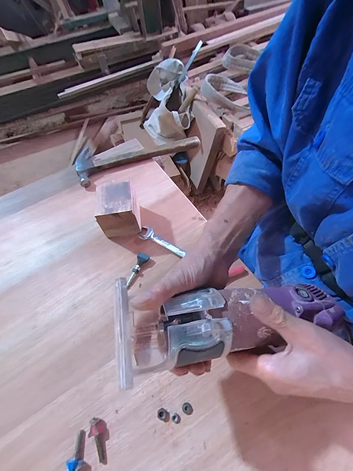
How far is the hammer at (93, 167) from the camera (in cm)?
57.7
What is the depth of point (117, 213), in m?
0.407
